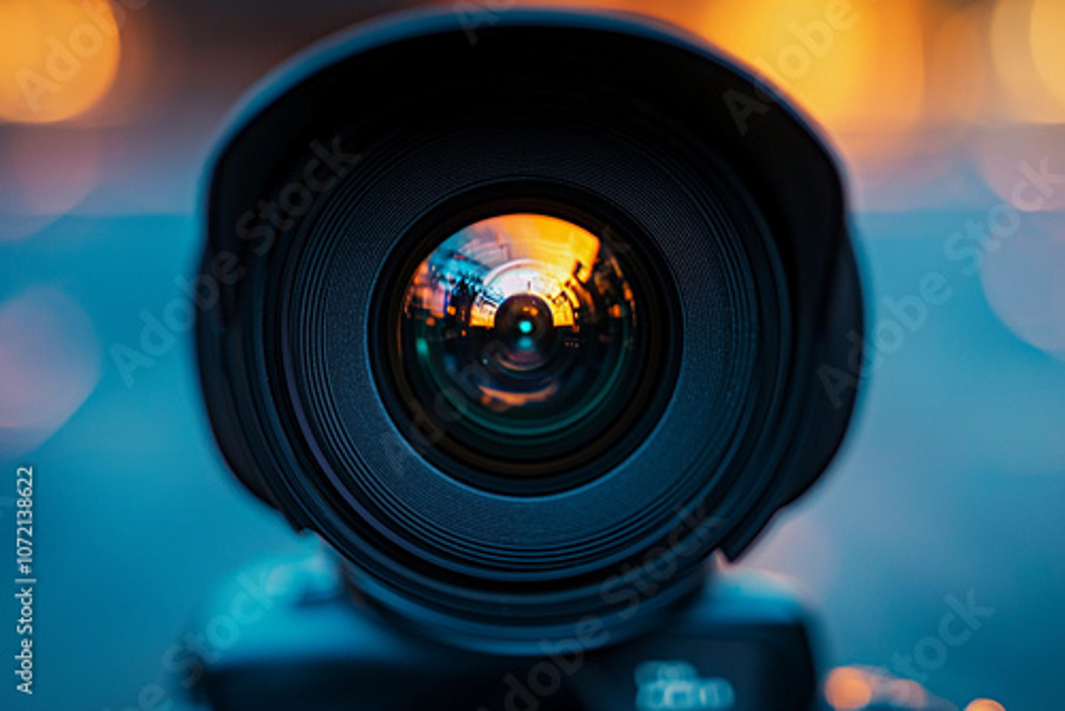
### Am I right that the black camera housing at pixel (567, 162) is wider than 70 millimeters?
yes

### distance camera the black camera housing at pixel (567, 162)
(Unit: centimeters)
21.9

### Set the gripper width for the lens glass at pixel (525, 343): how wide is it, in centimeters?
3.9

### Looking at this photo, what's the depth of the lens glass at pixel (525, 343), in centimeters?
21.4

